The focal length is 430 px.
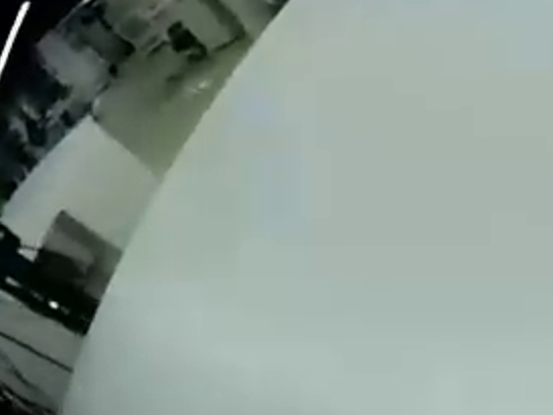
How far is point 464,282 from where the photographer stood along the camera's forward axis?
0.170 metres

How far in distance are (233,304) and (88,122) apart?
1754mm

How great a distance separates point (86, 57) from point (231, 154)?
5220 mm

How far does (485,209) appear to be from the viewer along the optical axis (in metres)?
0.185

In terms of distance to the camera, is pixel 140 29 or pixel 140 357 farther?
pixel 140 29

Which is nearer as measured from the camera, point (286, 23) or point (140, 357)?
point (140, 357)

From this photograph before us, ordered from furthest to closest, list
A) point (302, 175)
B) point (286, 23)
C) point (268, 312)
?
point (286, 23), point (302, 175), point (268, 312)

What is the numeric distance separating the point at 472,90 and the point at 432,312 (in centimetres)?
15.1

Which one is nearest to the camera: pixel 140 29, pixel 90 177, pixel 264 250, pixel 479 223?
pixel 479 223

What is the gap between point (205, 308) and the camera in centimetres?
28.7

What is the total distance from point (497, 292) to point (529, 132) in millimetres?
94

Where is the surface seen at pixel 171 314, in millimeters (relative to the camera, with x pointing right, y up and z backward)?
(-82, -78, -313)

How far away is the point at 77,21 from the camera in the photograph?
14.772 feet

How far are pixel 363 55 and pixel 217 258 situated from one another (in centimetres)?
21.4

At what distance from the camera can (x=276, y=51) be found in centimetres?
51.4

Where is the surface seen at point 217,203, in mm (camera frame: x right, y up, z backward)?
(-50, 4, -363)

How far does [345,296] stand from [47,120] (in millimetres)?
5394

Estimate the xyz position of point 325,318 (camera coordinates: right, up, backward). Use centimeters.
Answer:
(2.4, -5.6, -21.1)

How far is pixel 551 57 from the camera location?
0.215m

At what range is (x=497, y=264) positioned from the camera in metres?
0.165

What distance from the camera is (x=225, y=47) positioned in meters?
3.929

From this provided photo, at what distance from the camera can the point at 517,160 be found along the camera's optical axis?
0.620ft

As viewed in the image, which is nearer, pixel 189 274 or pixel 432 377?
pixel 432 377
